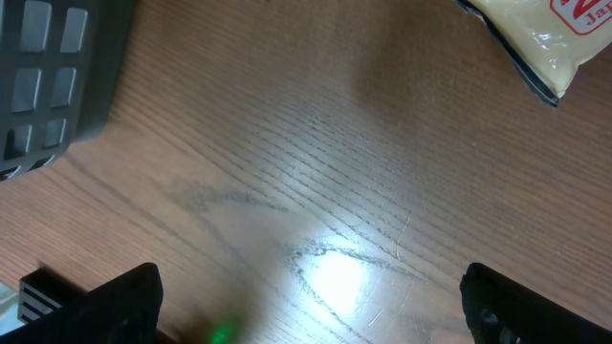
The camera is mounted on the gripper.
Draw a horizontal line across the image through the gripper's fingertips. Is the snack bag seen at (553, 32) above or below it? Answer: The snack bag seen at (553, 32) appears above the gripper's fingertips in the image.
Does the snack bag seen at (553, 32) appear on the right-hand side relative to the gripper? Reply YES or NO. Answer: YES
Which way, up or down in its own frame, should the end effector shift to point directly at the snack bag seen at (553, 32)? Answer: It's up.
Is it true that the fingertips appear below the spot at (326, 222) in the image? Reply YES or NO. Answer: YES.
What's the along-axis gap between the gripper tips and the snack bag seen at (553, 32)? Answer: That'd be 7.2 centimeters.
